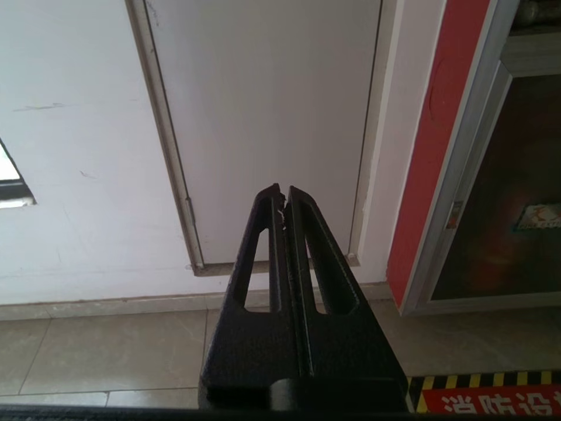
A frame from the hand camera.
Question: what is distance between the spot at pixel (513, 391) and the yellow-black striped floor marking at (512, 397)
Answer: 2.5 centimetres

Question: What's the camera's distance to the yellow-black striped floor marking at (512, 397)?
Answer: 118.5 centimetres

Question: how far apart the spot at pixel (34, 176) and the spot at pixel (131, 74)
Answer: 45.0 centimetres

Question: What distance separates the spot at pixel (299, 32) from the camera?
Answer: 86.8 centimetres

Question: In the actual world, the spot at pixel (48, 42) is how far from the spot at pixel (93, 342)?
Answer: 101.7 centimetres

